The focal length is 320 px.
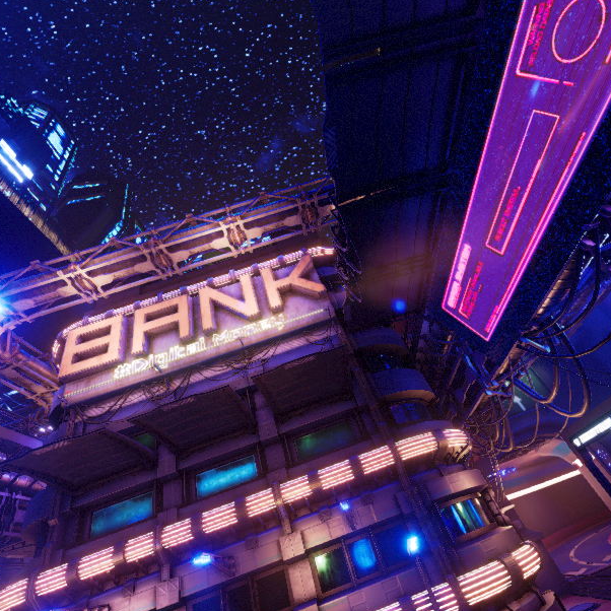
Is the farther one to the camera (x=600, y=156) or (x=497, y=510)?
(x=497, y=510)

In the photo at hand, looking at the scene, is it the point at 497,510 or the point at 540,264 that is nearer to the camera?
the point at 540,264

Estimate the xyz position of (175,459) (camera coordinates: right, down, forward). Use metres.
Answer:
(-6.23, 7.36, 15.63)

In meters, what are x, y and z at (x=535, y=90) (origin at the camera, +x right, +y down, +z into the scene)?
(5.72, -5.33, 8.00)

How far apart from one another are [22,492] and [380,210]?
1219 inches

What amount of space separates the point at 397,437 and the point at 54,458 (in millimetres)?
14365

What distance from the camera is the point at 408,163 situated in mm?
11414

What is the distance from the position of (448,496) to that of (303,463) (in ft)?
20.5

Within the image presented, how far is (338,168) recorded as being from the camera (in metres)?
10.8

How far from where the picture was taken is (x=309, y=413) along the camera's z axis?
1609 cm

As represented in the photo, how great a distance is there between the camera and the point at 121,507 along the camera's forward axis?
1546 cm

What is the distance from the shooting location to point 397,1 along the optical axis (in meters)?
8.02

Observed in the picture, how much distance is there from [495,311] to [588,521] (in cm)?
7470

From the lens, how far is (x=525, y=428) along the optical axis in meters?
35.0

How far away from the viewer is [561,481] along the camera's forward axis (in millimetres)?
63694

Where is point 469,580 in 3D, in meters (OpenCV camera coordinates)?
(5.53, 9.25, 10.87)

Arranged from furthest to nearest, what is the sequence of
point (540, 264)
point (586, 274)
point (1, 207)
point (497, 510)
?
1. point (1, 207)
2. point (497, 510)
3. point (586, 274)
4. point (540, 264)

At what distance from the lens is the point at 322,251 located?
73.8 feet

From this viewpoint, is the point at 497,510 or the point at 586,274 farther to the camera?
the point at 497,510

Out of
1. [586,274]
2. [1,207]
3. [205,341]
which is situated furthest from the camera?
[1,207]

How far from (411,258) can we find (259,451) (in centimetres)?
1174

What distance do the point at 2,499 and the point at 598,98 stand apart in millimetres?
34784

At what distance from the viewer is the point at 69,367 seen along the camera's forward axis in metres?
18.1
